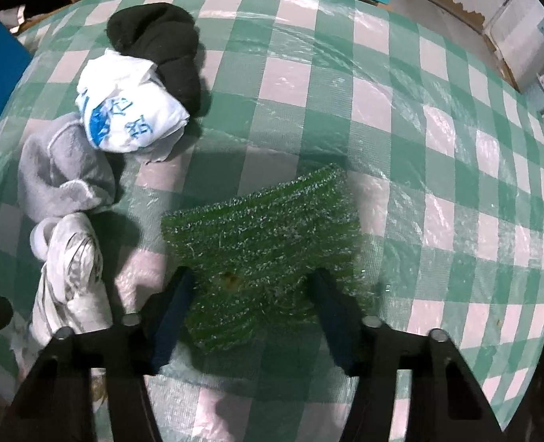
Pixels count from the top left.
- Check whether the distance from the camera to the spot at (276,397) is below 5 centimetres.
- Nope.
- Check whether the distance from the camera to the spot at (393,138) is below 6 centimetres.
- Nope.
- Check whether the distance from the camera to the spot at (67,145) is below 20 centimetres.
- Yep.
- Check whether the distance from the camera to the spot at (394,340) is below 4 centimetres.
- Nope.
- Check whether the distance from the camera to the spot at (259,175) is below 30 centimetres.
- Yep.
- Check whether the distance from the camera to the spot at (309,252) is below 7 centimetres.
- Nope.
